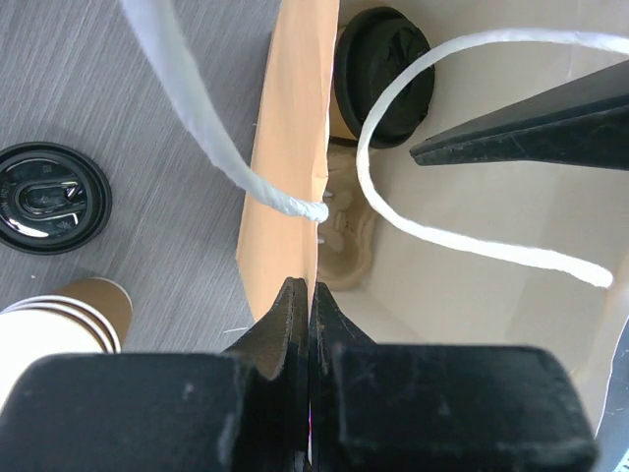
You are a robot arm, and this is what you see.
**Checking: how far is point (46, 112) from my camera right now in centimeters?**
Roughly 31.8 centimetres.

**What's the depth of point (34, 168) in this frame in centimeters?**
It's about 28.7 centimetres away.

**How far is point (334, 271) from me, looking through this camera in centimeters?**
Looks like 34.7 centimetres.

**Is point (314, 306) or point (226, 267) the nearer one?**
Point (314, 306) sits closer.

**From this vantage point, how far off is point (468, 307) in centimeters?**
The camera is 24.1 centimetres from point (468, 307).

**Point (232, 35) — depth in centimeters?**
It's roughly 33.5 centimetres from the lens.

